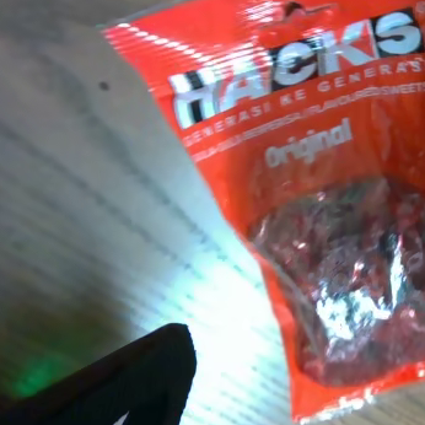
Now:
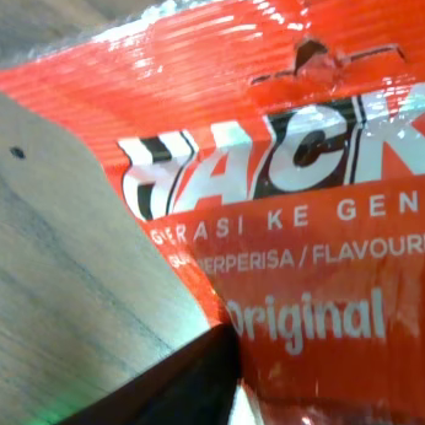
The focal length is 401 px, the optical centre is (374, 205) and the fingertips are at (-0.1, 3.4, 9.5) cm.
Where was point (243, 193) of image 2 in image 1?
[263, 91]
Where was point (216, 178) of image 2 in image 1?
[243, 88]
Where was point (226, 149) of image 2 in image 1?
[242, 74]
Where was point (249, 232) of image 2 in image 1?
[273, 109]
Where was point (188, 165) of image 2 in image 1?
[220, 86]
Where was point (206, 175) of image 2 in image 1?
[235, 87]
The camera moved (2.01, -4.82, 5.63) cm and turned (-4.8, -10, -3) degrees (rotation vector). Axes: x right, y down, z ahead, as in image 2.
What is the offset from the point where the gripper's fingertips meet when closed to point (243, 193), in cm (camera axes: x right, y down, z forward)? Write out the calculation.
Same point in image 1: (263, 91)
Lens distortion: small
With the camera's turn undone = (263, 91) rotated by (4.8, 10, 3) degrees = (340, 54)
Parallax in y = 54 - 193 = -139 px
Pixels from centre = 54 - 205 = -151 px
Depth = (focal length × move down - pixels from centre × move ahead) / parallax = (401 × (-4.82) - (-151) × 5.63) / (-139) = (-1932.82 - (-850.13)) / (-139) = -1082.69 / (-139) = 7.8 cm
Right of the camera = (x - centre x) × depth / focal length = (243 - 374) × 7.8 / 401 = -2.5 cm
Down from the camera = (y - centre y) × depth / focal length = (193 - 205) × 7.8 / 401 = -0.2 cm
From the fingertips = (right, down, depth) - fingertips = (-2.5, -0.2, 7.8) - (-0.1, 3.4, 9.5) = (-2.4, -3.6, -1.7) cm
If I closed now, would that point be between the fingertips? no
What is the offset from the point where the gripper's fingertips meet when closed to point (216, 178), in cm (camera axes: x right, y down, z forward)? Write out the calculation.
Same point in image 1: (243, 88)
Lens distortion: small
With the camera's turn undone = (243, 88) rotated by (4.8, 10, 3) degrees = (321, 51)
Parallax in y = 51 - 178 = -127 px
Pixels from centre = 51 - 205 = -154 px
Depth = (focal length × move down - pixels from centre × move ahead) / parallax = (401 × (-4.82) - (-154) × 5.63) / (-127) = (-1932.82 - (-867.02)) / (-127) = -1065.8 / (-127) = 8.4 cm
Right of the camera = (x - centre x) × depth / focal length = (216 - 374) × 8.4 / 401 = -3.3 cm
Down from the camera = (y - centre y) × depth / focal length = (178 - 205) × 8.4 / 401 = -0.6 cm
From the fingertips = (right, down, depth) - fingertips = (-3.3, -0.6, 8.4) - (-0.1, 3.4, 9.5) = (-3.2, -4.0, -1.1) cm
If I closed now, would that point be between the fingertips? no
